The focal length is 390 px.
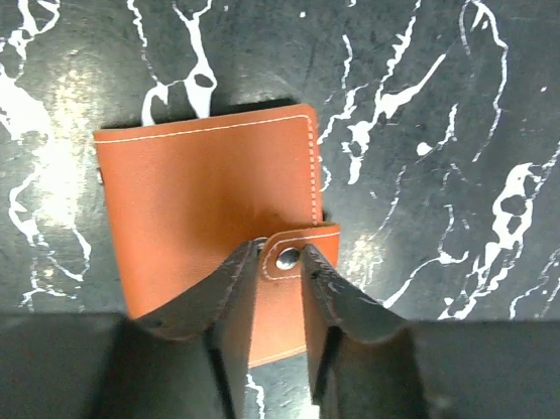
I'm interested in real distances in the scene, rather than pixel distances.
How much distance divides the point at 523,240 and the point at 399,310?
7.5 centimetres

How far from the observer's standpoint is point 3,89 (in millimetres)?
128

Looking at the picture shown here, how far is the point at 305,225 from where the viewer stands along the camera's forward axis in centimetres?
15.4

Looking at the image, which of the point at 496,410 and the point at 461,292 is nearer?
the point at 496,410

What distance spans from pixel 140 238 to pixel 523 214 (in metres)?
0.180

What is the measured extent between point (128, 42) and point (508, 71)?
0.155m

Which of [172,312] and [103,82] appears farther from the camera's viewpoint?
[103,82]

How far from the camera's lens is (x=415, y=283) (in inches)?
7.59

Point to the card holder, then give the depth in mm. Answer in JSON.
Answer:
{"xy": [205, 197], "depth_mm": 140}

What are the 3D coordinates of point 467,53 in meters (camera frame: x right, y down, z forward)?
(0.078, -0.065, 0.161)

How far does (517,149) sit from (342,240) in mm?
94

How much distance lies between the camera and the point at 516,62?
168mm

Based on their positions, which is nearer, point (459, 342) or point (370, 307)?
point (459, 342)

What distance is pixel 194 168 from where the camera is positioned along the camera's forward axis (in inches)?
5.36

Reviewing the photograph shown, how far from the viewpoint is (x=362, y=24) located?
5.82 inches

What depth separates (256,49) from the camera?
0.466 feet

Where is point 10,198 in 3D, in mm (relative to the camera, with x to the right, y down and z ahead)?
(-96, -4, 138)

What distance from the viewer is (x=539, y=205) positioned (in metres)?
0.196
